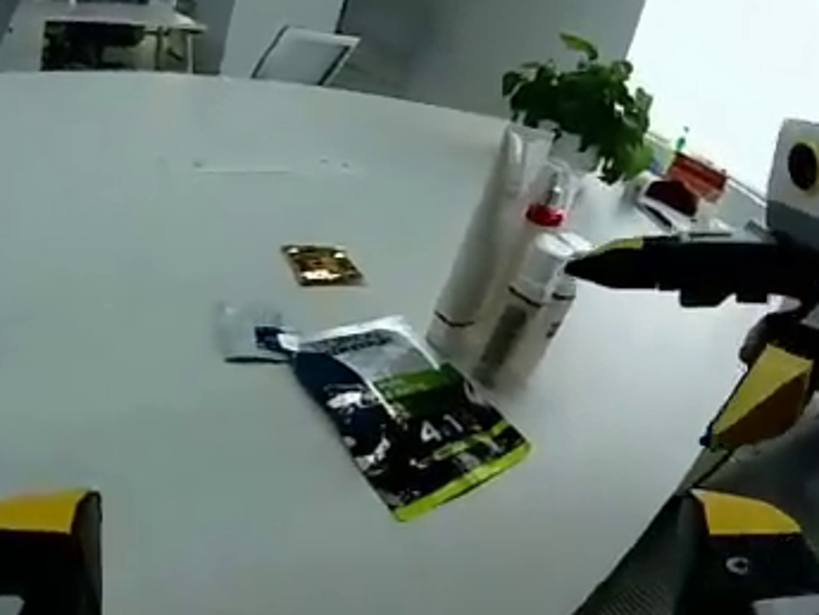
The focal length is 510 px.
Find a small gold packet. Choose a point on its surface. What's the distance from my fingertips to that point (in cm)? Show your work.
Where the fingertips would meet: at (369, 470), depth ~ 12.4 cm
Small gold packet: at (315, 263), depth ~ 46.9 cm
Forward = object depth - fingertip depth = 46.9 - 12.4 = 34.5 cm
Right of the fingertips ~ -5.7 cm
Down from the fingertips ~ -6.2 cm
Straight-line distance = sqrt(forward**2 + right**2 + down**2) = sqrt(34.5**2 + (-5.7)**2 + (-6.2)**2) = 35.5 cm
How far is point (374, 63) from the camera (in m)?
3.54
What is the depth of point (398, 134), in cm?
103.7
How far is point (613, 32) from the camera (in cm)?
228.0
